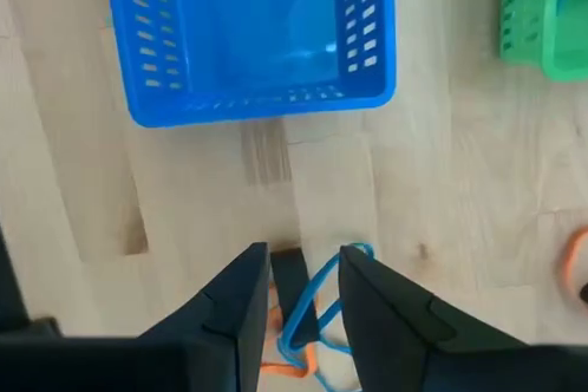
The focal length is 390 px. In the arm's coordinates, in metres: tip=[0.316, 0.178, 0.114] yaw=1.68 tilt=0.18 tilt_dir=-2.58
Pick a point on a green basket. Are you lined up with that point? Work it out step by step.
Green basket: at (585, 41)
Where the gripper would land: (306, 183)
Error right in the picture ≈ 0.146 m
Error up in the picture ≈ 0.079 m
Picture right, in the arm's axes = (cos(yaw), sin(yaw)) = (cos(1.68), sin(1.68)) = (-0.109, 0.994)
Picture up, in the arm's axes = (-sin(yaw), cos(yaw)) = (-0.994, -0.109)
Move = error right × picture right + error up × picture up = 0.146 × (-0.109, 0.994) + 0.079 × (-0.994, -0.109) = (-0.094, 0.137) m
Target = tip + move = (0.316, 0.178) + (-0.094, 0.137) = (0.222, 0.315) m
Distance to move = √((-0.094)² + 0.137²) = 0.166 m
Lined up (within 0.02 m)? 0.166 ≥ 0.02, so no
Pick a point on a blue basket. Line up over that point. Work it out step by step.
Blue basket: at (243, 49)
Where the gripper would land: (306, 183)
Error right in the picture ≈ -0.035 m
Error up in the picture ≈ 0.074 m
Picture right, in the arm's axes = (cos(yaw), sin(yaw)) = (cos(1.68), sin(1.68)) = (-0.109, 0.994)
Picture up, in the arm's axes = (-sin(yaw), cos(yaw)) = (-0.994, -0.109)
Move = error right × picture right + error up × picture up = -0.035 × (-0.109, 0.994) + 0.074 × (-0.994, -0.109) = (-0.070, -0.043) m
Target = tip + move = (0.316, 0.178) + (-0.070, -0.043) = (0.246, 0.135) m
Distance to move = √((-0.070)² + (-0.043)²) = 0.082 m
Already lined up (within 0.02 m)? 0.082 ≥ 0.02, so no
